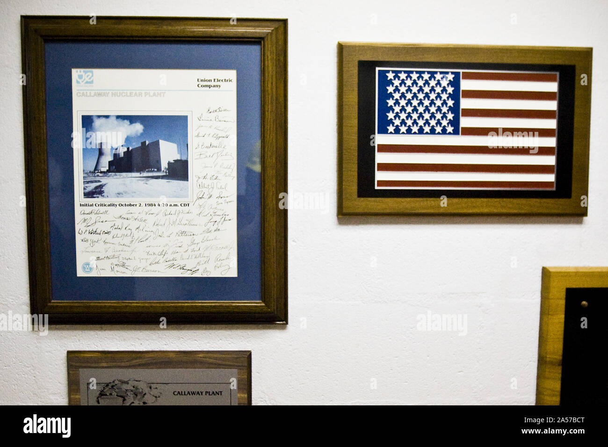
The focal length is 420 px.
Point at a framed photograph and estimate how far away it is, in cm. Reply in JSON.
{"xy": [157, 169], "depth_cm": 57.1}
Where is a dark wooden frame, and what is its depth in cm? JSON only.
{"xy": [269, 167], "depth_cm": 57.0}
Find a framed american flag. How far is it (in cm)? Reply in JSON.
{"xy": [462, 129], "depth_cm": 57.7}
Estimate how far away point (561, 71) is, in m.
0.577
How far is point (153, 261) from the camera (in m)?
0.576
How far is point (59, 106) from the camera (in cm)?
56.5
